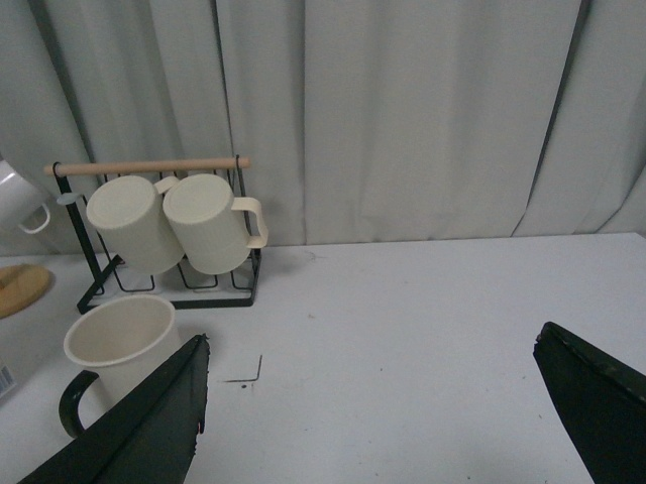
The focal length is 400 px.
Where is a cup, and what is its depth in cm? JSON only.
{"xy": [203, 211], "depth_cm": 41.9}
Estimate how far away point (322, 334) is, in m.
0.476
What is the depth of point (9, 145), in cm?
51.5
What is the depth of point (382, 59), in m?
0.479
